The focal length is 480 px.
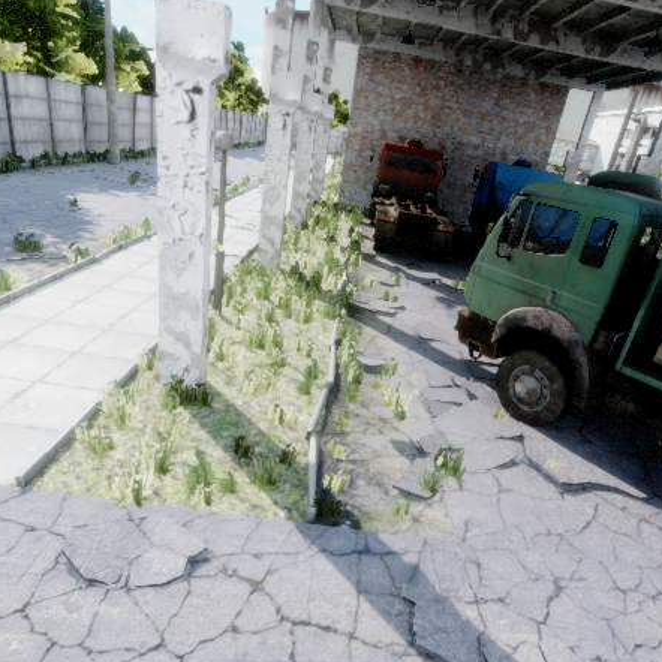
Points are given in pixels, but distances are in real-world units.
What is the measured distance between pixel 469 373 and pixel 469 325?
1.39 metres

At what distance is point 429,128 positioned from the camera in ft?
81.3

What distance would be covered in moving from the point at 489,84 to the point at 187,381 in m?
23.2

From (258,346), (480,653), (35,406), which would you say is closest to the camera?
(480,653)

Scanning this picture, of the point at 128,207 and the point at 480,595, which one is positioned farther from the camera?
the point at 128,207

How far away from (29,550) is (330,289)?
8757mm

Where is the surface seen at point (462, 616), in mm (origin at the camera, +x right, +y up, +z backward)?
(1219, -2641, -4207)

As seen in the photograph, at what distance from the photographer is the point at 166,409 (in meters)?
6.71

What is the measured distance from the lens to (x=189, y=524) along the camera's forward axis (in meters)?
4.89

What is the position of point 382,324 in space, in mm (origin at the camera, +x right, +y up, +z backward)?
(1234, 126, -11005)

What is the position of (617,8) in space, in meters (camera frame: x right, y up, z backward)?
(8.23, 9.17, -13.54)

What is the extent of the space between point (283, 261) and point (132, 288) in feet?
16.5

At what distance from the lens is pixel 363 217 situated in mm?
23968

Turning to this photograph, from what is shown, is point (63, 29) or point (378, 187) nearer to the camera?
point (378, 187)

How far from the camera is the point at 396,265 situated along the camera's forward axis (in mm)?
16286

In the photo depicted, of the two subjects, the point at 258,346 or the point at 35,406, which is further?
the point at 258,346

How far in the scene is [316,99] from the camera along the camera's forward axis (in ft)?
58.0

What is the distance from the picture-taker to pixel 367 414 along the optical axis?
7289 millimetres

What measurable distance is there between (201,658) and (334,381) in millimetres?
4891

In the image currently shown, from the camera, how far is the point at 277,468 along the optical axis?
5409 millimetres

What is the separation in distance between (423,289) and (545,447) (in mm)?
7840

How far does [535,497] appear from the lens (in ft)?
19.3

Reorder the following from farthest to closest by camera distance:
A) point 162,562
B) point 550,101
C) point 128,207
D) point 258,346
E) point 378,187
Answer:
1. point 550,101
2. point 378,187
3. point 128,207
4. point 258,346
5. point 162,562
